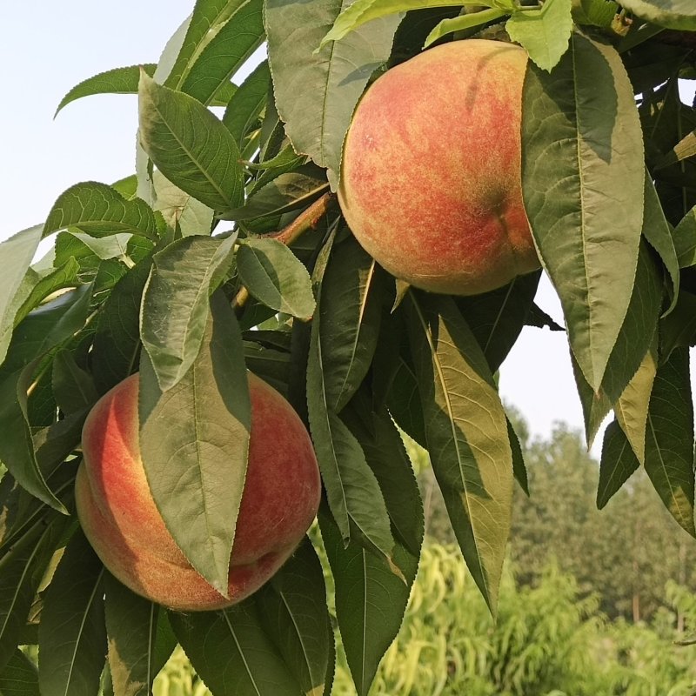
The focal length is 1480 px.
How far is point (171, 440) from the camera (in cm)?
45.4
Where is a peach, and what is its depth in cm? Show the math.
Position in the image: (441, 170)
Edge pixels: (438, 291), (446, 44)
Size in the image = sqrt((446 - 438)^2 + (291 - 44)^2) = 247 px
True size ≈ 7.7 cm
Distance = focal length * true size / size in the image = 1480 * 7.7 / 247 = 46.1 cm
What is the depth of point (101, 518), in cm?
50.3
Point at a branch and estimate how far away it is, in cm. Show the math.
Position in the image: (291, 236)
Edge pixels: (232, 308), (329, 192)
Size in the image = sqrt((329 - 232)^2 + (308 - 192)^2) = 151 px
True size ≈ 5.3 cm
Distance = focal length * true size / size in the image = 1480 * 5.3 / 151 = 51.9 cm
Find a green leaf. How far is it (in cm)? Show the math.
Position in the image: (585, 191)
Edge pixels: (574, 35), (598, 390)
Size in the image = sqrt((598 - 574)^2 + (390 - 35)^2) = 356 px
True size ≈ 10.0 cm
Distance = focal length * true size / size in the image = 1480 * 10.0 / 356 = 41.6 cm
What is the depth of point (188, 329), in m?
0.43
